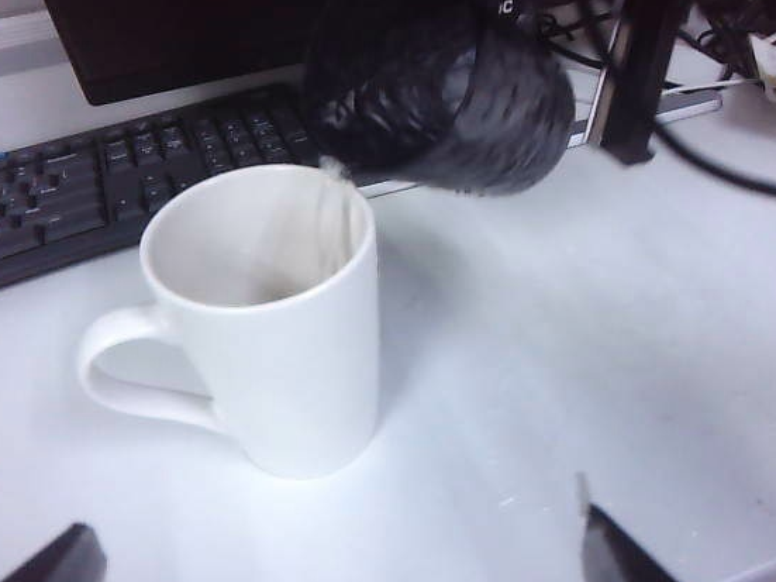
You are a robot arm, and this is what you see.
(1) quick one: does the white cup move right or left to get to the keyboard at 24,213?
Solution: left
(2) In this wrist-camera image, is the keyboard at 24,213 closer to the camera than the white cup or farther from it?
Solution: farther
